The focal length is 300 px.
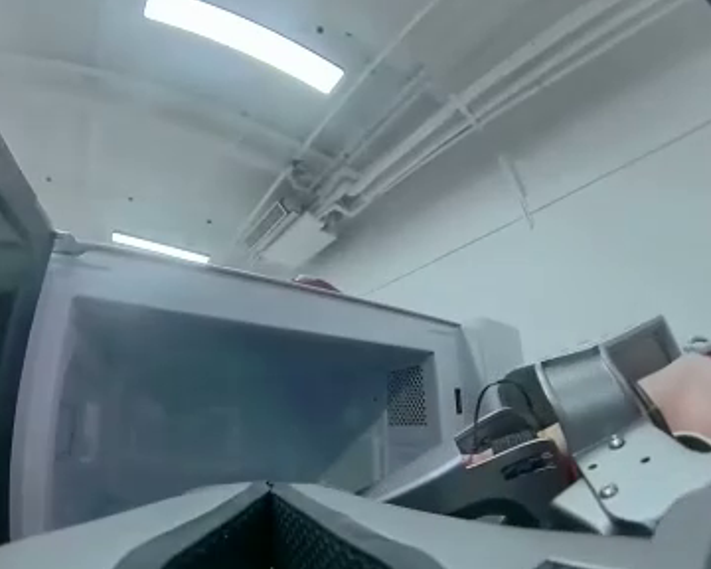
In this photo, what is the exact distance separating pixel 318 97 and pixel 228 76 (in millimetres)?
792

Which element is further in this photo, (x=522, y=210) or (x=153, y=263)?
(x=522, y=210)

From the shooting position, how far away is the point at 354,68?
238.3 centimetres

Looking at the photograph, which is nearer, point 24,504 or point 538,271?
point 24,504

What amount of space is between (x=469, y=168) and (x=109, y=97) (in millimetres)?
3142

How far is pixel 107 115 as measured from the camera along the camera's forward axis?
207.8 centimetres

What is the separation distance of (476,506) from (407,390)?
20.0cm

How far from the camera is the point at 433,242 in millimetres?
2606

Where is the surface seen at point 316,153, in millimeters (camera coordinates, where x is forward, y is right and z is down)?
(2963, -346, -1339)

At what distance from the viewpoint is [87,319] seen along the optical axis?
0.121 m

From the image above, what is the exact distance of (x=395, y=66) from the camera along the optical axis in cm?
238.0

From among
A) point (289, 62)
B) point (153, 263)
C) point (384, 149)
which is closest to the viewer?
point (153, 263)

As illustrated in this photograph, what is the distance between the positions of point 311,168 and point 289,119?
595 millimetres

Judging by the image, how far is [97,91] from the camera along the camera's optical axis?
1.830 meters

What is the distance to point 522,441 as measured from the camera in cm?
9.7

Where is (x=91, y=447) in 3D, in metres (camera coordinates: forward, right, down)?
(0.223, -0.297, 0.185)

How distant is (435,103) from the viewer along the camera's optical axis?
105.80 inches

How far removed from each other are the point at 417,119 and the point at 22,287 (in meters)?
3.237

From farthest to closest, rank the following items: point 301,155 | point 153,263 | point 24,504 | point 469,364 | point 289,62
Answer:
point 301,155, point 289,62, point 469,364, point 153,263, point 24,504

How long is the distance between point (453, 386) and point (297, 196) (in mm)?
3135

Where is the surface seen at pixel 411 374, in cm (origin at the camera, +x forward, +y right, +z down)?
(28.3, 5.6, 8.4)

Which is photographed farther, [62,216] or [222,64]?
[62,216]

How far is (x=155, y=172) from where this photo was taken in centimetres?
282.0
